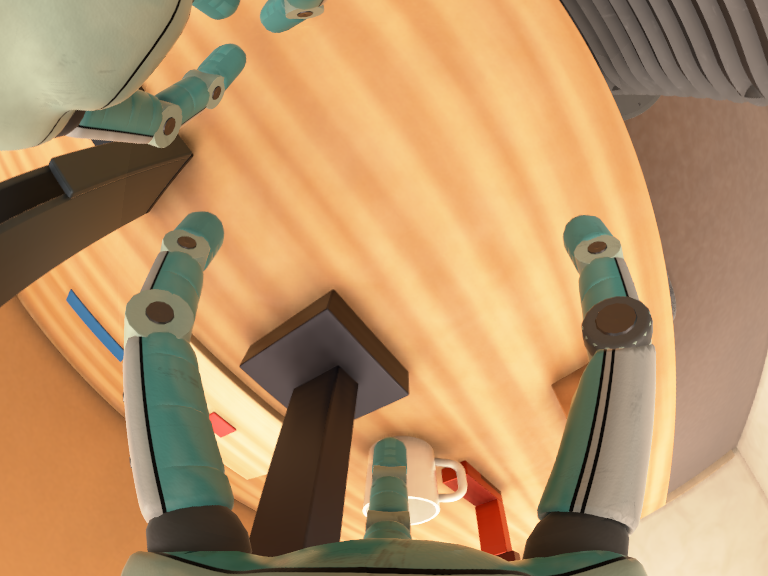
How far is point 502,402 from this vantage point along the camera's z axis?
1.195 feet

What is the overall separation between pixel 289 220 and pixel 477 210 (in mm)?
154

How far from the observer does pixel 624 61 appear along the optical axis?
330 millimetres

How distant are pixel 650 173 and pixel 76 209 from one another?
139.7 cm

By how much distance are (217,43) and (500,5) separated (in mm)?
221

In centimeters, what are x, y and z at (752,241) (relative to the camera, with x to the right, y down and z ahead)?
(184.4, -23.3, 95.2)

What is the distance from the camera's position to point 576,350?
1.073 ft

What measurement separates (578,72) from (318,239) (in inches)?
10.19

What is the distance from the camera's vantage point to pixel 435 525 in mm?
541

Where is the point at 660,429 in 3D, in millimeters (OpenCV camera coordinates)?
(481, 246, 413)

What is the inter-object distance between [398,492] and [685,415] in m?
2.60

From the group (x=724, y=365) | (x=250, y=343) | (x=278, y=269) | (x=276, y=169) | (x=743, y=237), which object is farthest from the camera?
(x=724, y=365)

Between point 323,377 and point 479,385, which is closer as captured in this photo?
point 323,377

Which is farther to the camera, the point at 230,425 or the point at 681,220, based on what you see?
the point at 681,220

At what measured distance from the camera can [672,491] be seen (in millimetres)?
2198

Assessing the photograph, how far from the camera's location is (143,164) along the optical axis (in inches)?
6.88

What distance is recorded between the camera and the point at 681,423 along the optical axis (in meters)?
1.57

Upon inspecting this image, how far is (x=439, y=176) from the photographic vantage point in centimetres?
24.9

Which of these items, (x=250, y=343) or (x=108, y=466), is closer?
(x=250, y=343)

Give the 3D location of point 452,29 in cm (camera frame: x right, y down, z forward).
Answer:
(5.0, -18.9, 19.4)

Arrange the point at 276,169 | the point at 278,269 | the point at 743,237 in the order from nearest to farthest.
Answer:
the point at 276,169
the point at 278,269
the point at 743,237

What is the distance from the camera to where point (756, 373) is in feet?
4.58

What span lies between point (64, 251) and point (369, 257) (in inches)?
9.44
